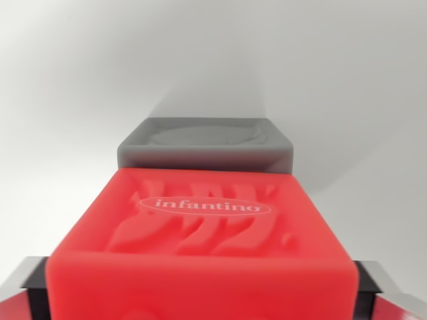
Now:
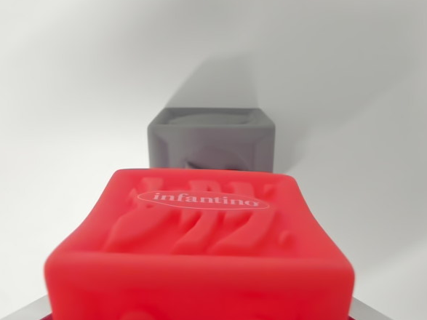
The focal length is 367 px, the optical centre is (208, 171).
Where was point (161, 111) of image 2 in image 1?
[142, 123]
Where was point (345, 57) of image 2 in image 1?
[376, 55]
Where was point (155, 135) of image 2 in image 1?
[130, 159]
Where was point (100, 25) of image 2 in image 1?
[63, 13]
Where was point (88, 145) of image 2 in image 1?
[52, 165]
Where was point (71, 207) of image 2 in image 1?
[34, 241]
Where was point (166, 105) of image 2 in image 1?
[150, 115]
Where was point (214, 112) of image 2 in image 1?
[211, 124]
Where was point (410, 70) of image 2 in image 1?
out of view
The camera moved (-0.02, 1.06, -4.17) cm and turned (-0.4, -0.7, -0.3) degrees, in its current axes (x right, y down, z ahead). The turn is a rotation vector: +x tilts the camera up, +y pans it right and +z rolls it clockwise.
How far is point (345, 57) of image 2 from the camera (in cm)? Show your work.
Same point in image 1: (376, 55)
Lens distortion: small
Corrected for the turn = (376, 55) rotated by (0.4, 0.7, 0.3) degrees = (382, 52)
Shift in x = 382 − 345 = 37 px
Pixels from centre = 382 − 208 = 174 px
Depth = (focal length × move right − pixels from centre × move ahead) / shift = (367 × (-0.02) − 174 × (-4.17)) / 37 = (-7.34 − (-725.58)) / 37 = 718.24 / 37 = 19.4 cm
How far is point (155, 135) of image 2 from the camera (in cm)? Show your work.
Same point in image 1: (130, 159)
Lens distortion: small
Corrected for the turn = (130, 159) rotated by (0.4, 0.7, 0.3) degrees = (135, 156)
Shift in y = 156 − 135 = 21 px
Pixels from centre = 156 − 171 = -15 px
Depth = (focal length × move down − pixels from centre × move ahead) / shift = (367 × 1.06 − (-15) × (-4.17)) / 21 = (389.02 − 62.55) / 21 = 326.47 / 21 = 15.5 cm
